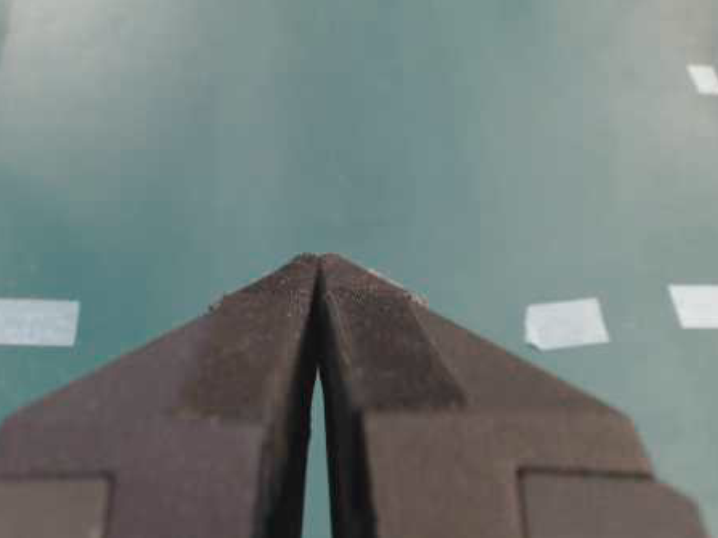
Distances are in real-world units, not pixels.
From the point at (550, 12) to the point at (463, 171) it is 11 cm.
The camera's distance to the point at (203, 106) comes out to 39 cm.
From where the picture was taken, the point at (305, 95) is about 40 cm away.
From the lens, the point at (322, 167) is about 37 cm away.
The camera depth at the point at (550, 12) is 45 cm.
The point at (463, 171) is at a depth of 38 cm.
